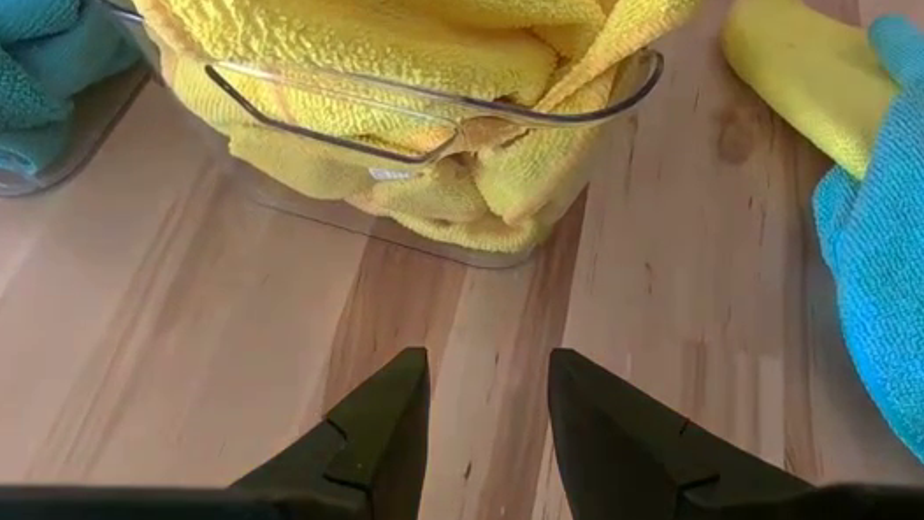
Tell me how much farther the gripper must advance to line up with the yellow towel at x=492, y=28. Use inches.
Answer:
3.0in
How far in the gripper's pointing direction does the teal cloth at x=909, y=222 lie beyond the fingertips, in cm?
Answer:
10.0cm
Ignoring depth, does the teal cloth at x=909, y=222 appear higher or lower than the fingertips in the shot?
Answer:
Higher
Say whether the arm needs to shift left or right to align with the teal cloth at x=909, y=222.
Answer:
Right
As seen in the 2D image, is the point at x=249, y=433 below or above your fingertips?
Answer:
Below
